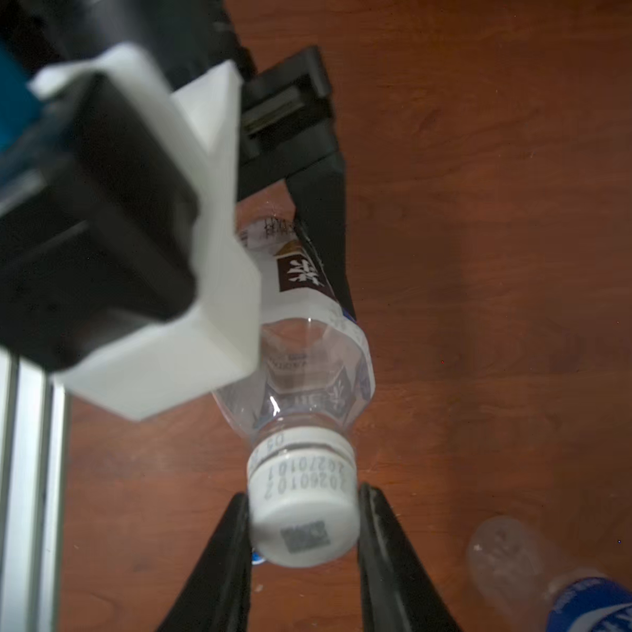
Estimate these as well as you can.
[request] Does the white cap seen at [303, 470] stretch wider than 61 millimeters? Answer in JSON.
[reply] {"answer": false}
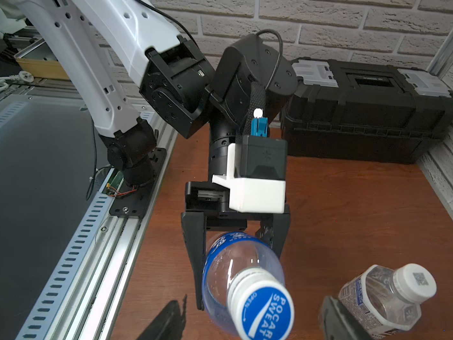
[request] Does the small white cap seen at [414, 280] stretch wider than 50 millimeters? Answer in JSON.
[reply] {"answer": false}
